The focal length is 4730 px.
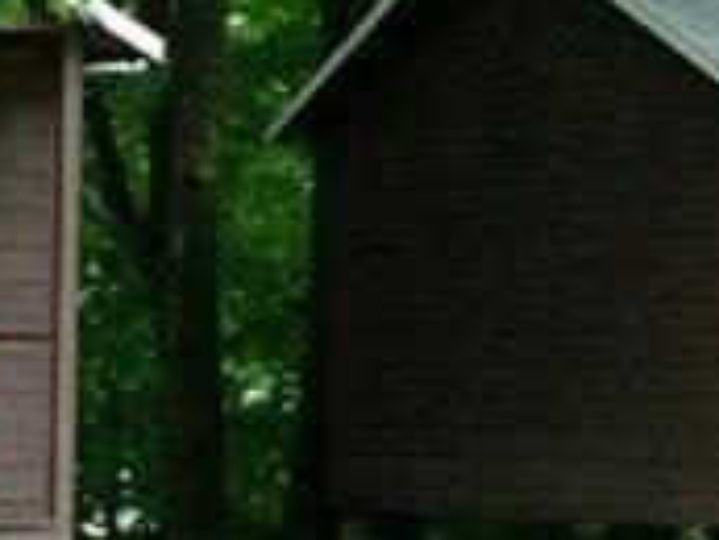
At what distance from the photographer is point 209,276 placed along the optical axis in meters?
29.6

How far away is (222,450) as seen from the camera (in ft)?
100

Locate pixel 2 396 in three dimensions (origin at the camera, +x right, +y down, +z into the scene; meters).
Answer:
(-1.61, 0.57, 21.73)

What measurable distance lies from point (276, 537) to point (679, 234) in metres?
6.72

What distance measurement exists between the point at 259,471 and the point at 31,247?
1147 cm

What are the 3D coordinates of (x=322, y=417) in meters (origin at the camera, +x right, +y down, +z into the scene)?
(-0.21, 0.86, 27.60)

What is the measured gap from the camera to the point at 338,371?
89.7 ft

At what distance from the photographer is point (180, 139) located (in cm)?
2953

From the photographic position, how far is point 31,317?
21.8 m

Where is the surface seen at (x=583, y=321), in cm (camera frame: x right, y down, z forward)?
(117, 27, 2477)

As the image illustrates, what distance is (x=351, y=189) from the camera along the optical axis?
27.2 metres

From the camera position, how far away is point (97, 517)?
32.5 metres

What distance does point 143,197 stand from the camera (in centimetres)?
3385

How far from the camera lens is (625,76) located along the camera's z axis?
79.7 ft
